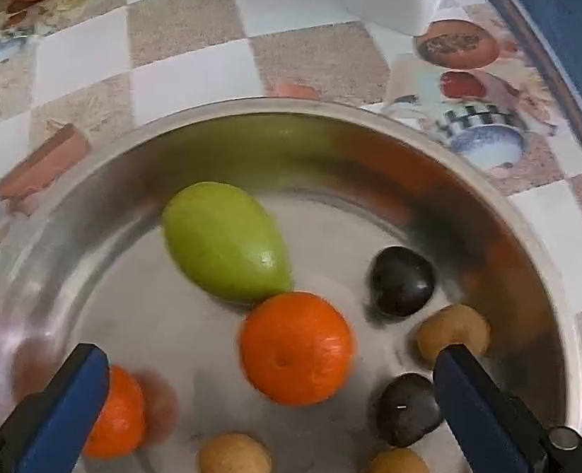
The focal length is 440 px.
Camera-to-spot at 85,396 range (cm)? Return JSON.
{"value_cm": 9.2}
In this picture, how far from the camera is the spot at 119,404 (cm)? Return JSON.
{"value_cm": 13.6}
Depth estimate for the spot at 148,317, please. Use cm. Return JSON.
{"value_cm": 17.4}
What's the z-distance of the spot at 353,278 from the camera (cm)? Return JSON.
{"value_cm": 17.5}
